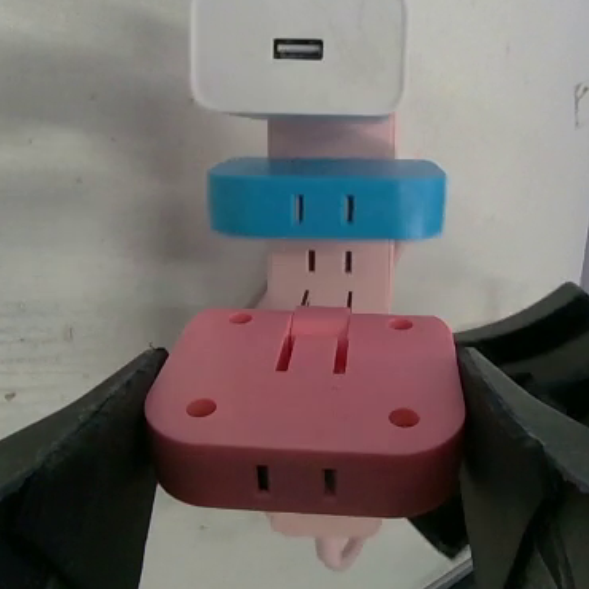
> Estimate depth: the blue plug at <325, 196>. No need to be exact.
152mm
> Estimate depth: the dark red plug at <303, 403>. No need to be exact.
121mm
> Estimate depth: the white USB charger at <298, 50>. No need to be exact.
149mm
> Estimate depth: the pink power strip at <333, 261>. No need to be exact.
176mm
> How long is the blue plug at <325, 196> at its longest point? No need to be exact.
60mm
